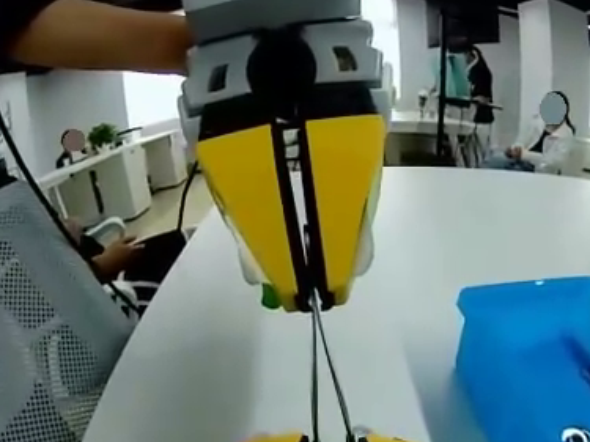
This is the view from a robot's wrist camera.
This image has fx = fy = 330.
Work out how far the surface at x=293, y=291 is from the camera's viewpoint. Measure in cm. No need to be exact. That's 7 centimetres.
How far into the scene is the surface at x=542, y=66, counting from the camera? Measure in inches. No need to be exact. Roughly 113 inches from the viewpoint.
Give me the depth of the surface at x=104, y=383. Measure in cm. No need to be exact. Estimated at 21 centimetres.
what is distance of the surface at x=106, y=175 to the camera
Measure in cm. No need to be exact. Roughly 300 centimetres from the viewpoint.
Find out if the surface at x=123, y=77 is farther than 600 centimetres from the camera no
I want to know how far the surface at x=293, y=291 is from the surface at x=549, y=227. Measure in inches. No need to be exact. Looks like 18 inches.
